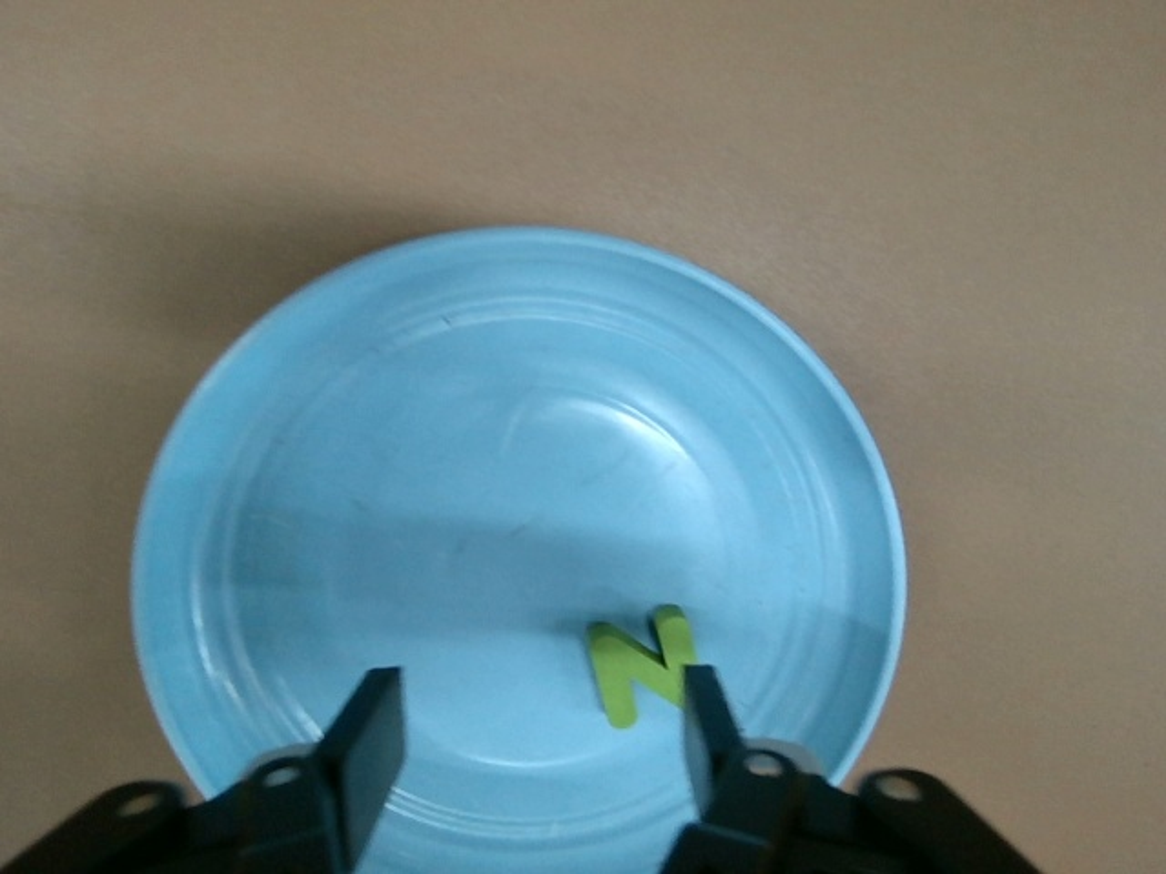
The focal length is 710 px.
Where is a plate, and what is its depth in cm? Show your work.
Position in the image: (456, 476)
Opposite edges: (135, 551), (904, 551)
Size in the image = 904 - 135 = 769 px
Physical size ≈ 19.3 cm
Distance = focal length * physical size / size in the image = 710 * 19.3 / 769 = 17.8 cm
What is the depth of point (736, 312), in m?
0.17
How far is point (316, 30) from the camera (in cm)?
17.4
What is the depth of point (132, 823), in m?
0.10
